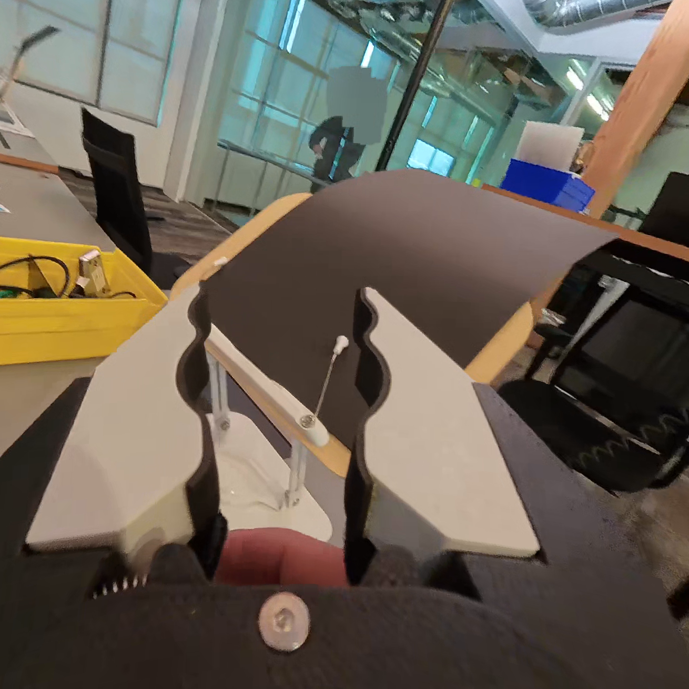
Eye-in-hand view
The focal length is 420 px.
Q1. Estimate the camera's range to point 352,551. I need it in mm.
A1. about 300 millimeters

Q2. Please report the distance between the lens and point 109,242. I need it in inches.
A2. about 45.5 inches

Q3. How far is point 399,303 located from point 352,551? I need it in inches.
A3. about 8.7 inches

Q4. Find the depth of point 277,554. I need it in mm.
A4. about 257 millimeters

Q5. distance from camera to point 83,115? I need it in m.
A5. about 1.291 meters

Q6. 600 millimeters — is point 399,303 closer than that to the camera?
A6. yes

